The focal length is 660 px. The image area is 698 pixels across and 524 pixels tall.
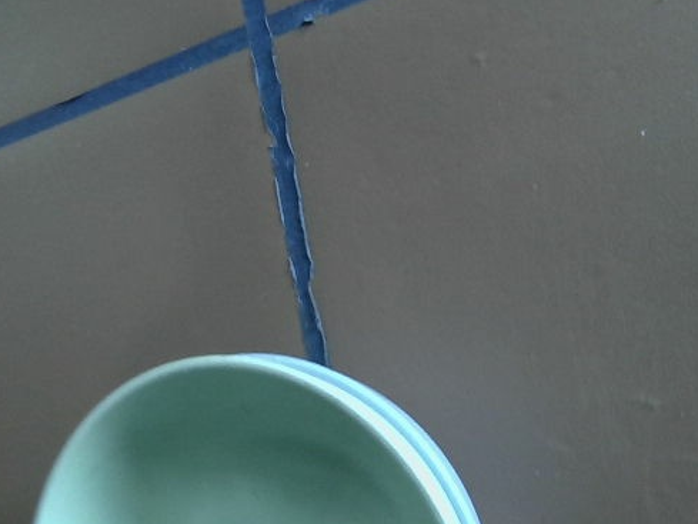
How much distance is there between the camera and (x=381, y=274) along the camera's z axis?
242 mm

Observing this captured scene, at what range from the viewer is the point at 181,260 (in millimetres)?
274

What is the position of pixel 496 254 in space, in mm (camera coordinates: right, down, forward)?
(51, -2, 228)

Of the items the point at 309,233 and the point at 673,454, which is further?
the point at 309,233

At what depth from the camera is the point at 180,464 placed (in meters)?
0.215

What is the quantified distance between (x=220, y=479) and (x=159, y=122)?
151mm

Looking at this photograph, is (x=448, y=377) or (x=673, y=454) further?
(x=448, y=377)

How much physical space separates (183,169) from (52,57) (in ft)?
0.304

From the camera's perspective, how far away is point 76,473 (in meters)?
0.193

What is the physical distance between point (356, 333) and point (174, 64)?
139mm

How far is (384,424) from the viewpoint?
20.5cm

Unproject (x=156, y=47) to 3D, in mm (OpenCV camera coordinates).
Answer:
(-83, -92, 287)

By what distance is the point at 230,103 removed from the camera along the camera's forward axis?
0.271 m

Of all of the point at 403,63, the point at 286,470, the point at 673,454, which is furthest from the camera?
the point at 403,63

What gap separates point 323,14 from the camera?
25.9 cm

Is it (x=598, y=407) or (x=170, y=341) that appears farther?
(x=170, y=341)

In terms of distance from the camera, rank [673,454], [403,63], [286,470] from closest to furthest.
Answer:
[673,454] < [286,470] < [403,63]

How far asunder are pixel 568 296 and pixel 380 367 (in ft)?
0.231

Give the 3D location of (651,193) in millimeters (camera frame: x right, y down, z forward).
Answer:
(97, -22, 212)

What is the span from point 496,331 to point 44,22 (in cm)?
25.0

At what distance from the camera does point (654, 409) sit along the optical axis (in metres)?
0.206

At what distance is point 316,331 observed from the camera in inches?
9.84

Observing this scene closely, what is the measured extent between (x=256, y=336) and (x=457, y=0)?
0.478 ft
